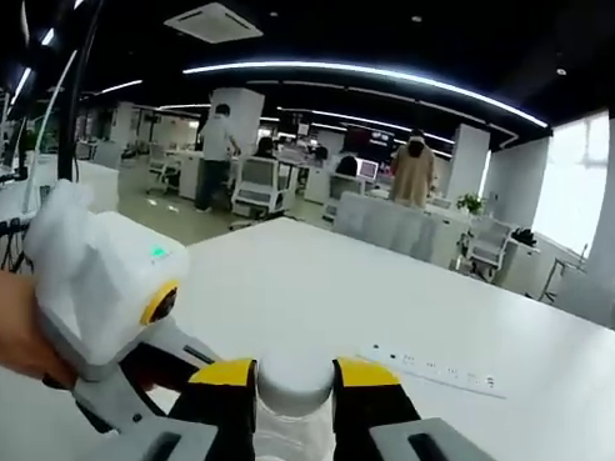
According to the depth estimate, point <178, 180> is 4.09 metres from the camera.
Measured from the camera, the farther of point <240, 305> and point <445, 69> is point <445, 69>.
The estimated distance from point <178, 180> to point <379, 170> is 3.26 metres.
